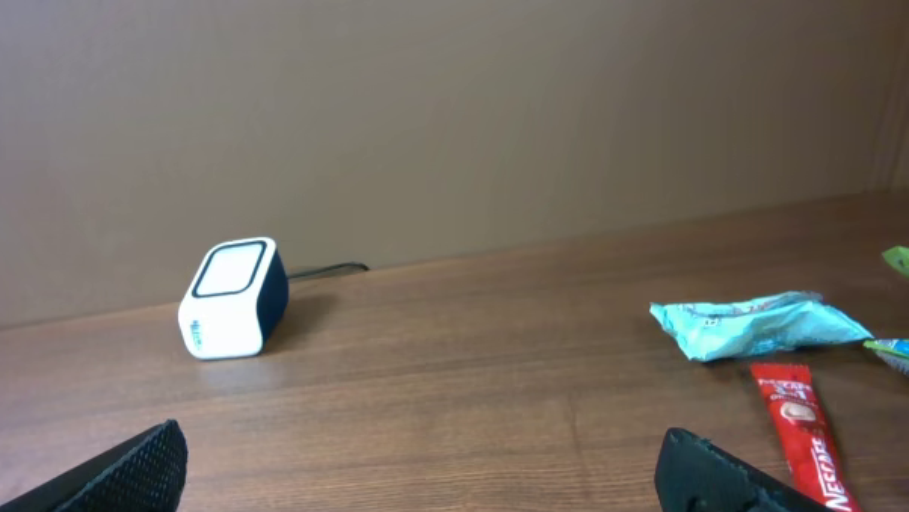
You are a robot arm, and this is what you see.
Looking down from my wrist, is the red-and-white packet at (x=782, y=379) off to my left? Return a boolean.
false
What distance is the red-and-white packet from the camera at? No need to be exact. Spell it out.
three hundred twenty-nine millimetres
